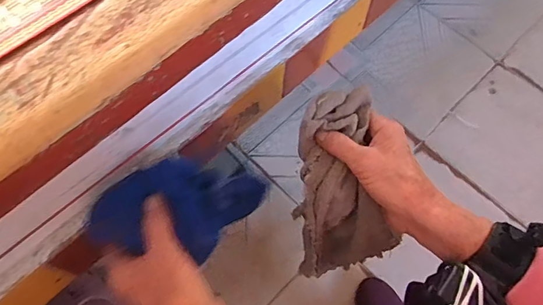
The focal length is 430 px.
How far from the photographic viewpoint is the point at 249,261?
34.22 inches

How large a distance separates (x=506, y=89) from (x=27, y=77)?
0.981 meters

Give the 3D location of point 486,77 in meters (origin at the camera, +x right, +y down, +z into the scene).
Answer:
(0.493, -0.173, 0.980)

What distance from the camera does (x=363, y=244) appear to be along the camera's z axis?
412mm

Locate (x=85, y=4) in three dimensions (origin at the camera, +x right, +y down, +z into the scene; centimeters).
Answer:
(-12.5, -9.9, 28.7)

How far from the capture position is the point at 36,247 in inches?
14.72

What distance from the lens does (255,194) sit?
429 millimetres

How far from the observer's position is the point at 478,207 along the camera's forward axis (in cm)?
86.7

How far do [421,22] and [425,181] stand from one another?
78.1 centimetres

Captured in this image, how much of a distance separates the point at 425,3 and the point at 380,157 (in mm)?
816

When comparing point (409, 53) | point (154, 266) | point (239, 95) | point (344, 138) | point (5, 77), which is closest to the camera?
point (5, 77)

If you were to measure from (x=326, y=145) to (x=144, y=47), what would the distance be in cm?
18.2

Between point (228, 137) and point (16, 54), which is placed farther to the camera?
point (228, 137)

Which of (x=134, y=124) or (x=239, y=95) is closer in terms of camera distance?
(x=134, y=124)

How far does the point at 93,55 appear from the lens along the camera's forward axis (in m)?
0.271

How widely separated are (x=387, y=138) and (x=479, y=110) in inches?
26.80

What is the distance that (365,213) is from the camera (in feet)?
1.296

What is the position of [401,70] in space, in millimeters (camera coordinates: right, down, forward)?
(297, -187, 978)

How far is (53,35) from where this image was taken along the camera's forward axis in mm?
277

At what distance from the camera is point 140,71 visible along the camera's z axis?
10.93 inches

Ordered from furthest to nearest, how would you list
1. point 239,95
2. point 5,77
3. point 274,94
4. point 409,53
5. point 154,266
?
point 409,53 → point 274,94 → point 239,95 → point 154,266 → point 5,77

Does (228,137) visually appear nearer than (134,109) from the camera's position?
No

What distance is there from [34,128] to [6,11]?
96 millimetres
